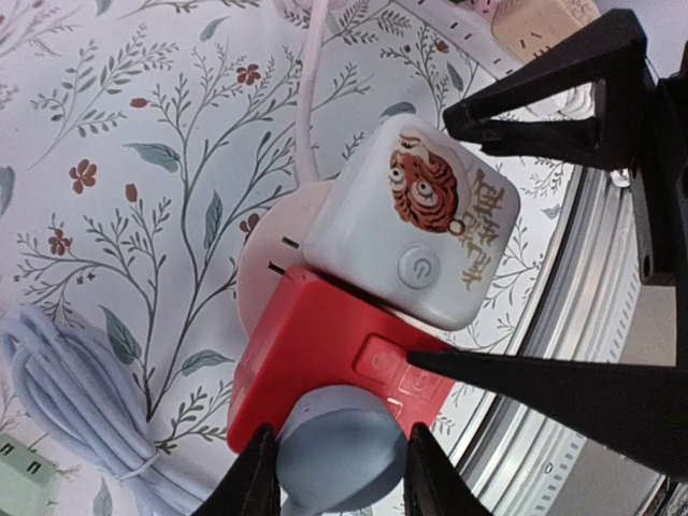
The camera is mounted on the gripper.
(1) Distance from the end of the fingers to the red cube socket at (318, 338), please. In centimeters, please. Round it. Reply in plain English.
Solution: Right now, the red cube socket at (318, 338) is 3 centimeters from the gripper tips.
